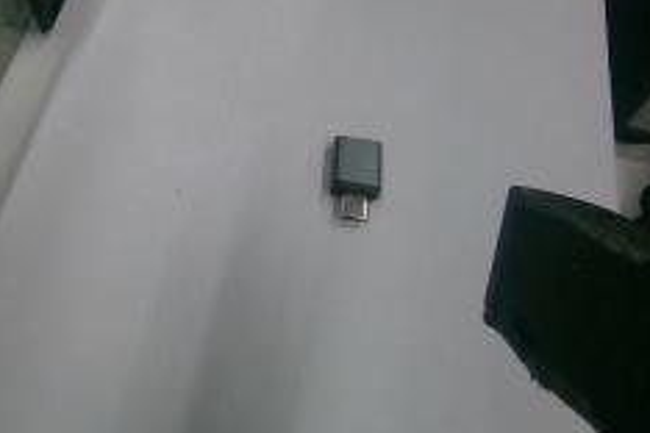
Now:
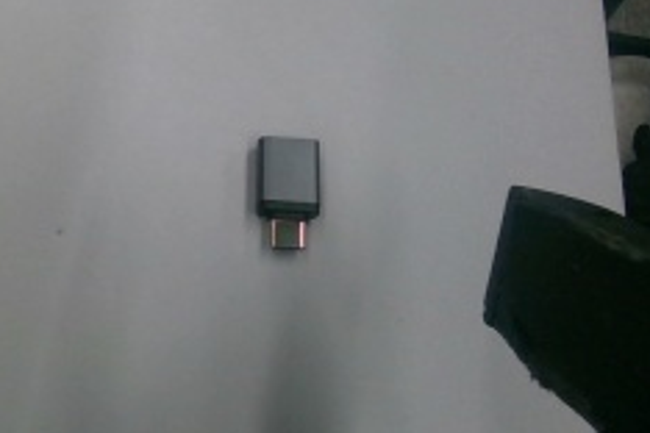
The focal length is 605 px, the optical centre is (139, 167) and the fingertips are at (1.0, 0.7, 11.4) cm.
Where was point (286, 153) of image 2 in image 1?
[356, 148]
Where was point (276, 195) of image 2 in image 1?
[347, 177]
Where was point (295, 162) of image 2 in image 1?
[363, 155]
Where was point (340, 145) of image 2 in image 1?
[396, 148]
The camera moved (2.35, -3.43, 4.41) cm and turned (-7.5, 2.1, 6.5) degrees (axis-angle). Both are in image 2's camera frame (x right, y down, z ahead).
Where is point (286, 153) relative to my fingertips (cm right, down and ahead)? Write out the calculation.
Same point in image 1: (356, 148)
Lens distortion: small
With the camera's turn undone = (356, 148) rotated by (7.5, -2.1, -6.5) degrees = (326, 45)
Parallax in y = 45 - 153 = -108 px
Pixels from centre = 45 - 167 = -122 px
Depth = (focal length * move down - pixels from centre * move ahead) / parallax = (605 * (-3.43) - (-122) * 4.41) / (-108) = (-2075.15 - (-538.02)) / (-108) = -1537.13 / (-108) = 14.2 cm
Right of the camera = (x - centre x) * depth / focal length = (286 - 139) * 14.2 / 605 = 3.5 cm
Down from the camera = (y - centre y) * depth / focal length = (153 - 167) * 14.2 / 605 = -0.3 cm
From the fingertips = (right, down, depth) - fingertips = (3.5, -0.3, 14.2) - (1.0, 0.7, 11.4) = (2.5, -1.0, 2.8) cm
Between the fingers? no
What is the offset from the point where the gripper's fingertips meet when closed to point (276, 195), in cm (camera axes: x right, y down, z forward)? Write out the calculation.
Same point in image 1: (347, 177)
Lens distortion: small
With the camera's turn undone = (347, 177) rotated by (7.5, -2.1, -6.5) degrees = (320, 76)
Parallax in y = 76 - 195 = -119 px
Pixels from centre = 76 - 167 = -91 px
Depth = (focal length * move down - pixels from centre * move ahead) / parallax = (605 * (-3.43) - (-91) * 4.41) / (-119) = (-2075.15 - (-401.31)) / (-119) = -1673.84 / (-119) = 14.1 cm
Right of the camera = (x - centre x) * depth / focal length = (276 - 139) * 14.1 / 605 = 3.2 cm
Down from the camera = (y - centre y) * depth / focal length = (195 - 167) * 14.1 / 605 = 0.7 cm
From the fingertips = (right, down, depth) - fingertips = (3.2, 0.7, 14.1) - (1.0, 0.7, 11.4) = (2.2, 0.0, 2.7) cm
Between the fingers? no
